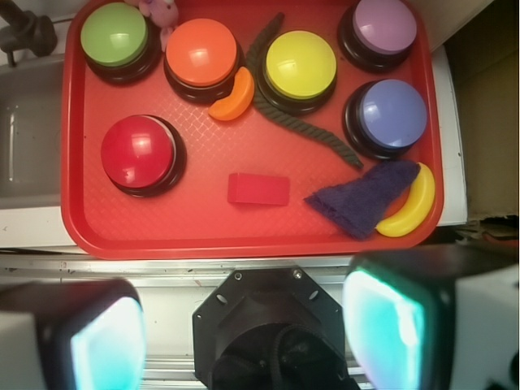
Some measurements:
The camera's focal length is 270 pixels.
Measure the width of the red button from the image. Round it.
0.07 m
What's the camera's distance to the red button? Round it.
0.25 m
